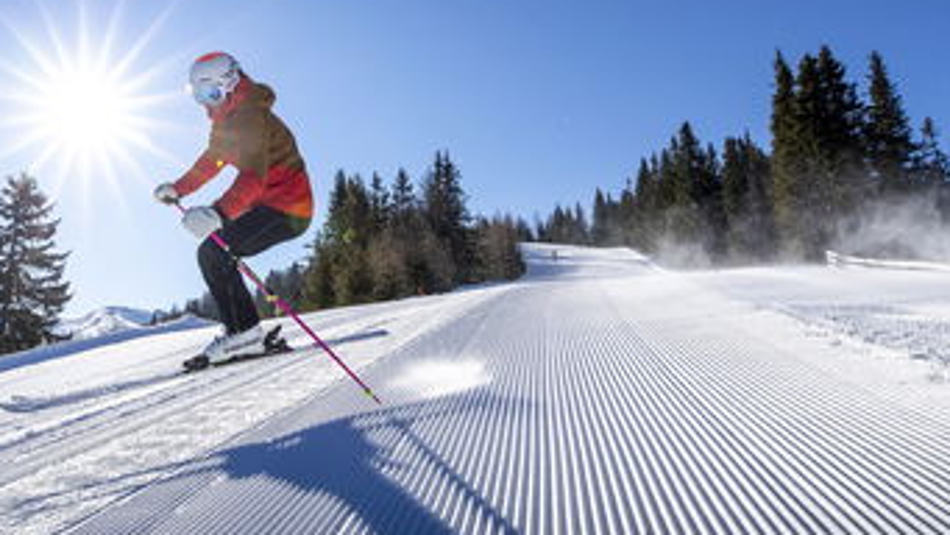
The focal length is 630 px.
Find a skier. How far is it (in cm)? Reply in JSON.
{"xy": [246, 199], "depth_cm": 265.6}
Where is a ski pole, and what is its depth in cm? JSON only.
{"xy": [285, 307], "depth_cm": 286.7}
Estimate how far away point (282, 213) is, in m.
2.715
